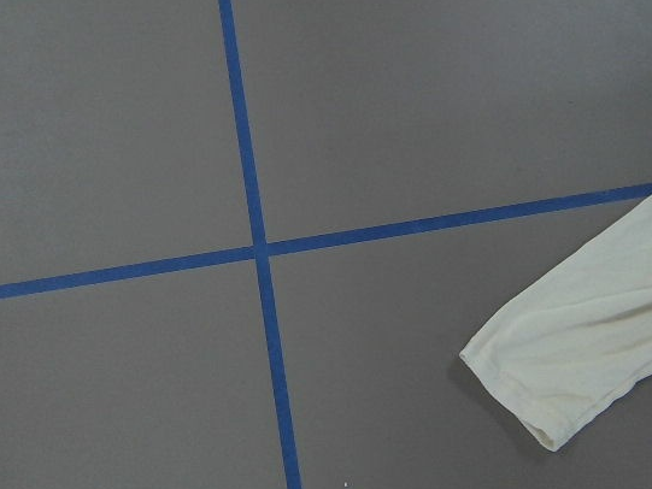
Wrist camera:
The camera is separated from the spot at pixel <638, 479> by 36 cm.
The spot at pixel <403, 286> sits 39 cm from the camera.
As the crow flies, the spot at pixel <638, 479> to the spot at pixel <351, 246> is 25 cm.
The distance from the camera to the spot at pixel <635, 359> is 37 cm.
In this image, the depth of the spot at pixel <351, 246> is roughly 39 cm.
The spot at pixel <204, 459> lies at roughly 37 cm from the camera.
